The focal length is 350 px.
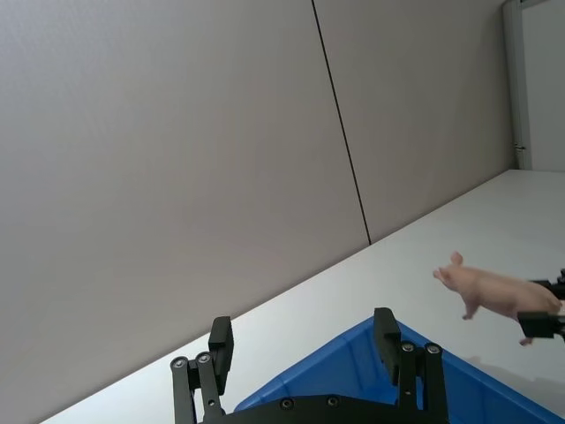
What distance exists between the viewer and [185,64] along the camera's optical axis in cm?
46.0

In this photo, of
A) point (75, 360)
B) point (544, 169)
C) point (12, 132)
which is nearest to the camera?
point (12, 132)

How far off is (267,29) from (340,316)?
42.1 centimetres

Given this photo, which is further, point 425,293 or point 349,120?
point 349,120

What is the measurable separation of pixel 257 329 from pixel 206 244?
14.2 centimetres

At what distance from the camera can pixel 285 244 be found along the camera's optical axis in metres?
0.563

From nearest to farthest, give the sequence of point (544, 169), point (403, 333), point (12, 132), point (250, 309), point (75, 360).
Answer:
point (403, 333) < point (12, 132) < point (75, 360) < point (250, 309) < point (544, 169)

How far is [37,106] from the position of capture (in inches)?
15.52

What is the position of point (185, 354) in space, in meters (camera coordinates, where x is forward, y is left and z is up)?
(0.481, 0.136, -0.206)

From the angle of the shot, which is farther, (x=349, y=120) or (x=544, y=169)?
(x=544, y=169)

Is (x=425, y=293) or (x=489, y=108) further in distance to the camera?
(x=489, y=108)

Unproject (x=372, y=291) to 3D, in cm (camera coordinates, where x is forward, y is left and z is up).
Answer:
(50.9, -13.0, -12.5)

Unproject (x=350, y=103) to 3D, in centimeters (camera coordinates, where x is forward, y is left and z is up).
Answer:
(58.0, -11.2, 17.1)

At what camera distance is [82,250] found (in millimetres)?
424

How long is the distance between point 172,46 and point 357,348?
422mm

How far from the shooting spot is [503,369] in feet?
1.096

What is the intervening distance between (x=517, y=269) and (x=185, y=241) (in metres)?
0.455

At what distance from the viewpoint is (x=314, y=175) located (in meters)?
0.569

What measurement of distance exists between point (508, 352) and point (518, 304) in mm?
146

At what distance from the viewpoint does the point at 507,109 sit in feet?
2.397

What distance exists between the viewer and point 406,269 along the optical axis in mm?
539

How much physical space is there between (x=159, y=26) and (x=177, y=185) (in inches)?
8.06

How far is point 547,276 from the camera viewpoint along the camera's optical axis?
43.6 centimetres
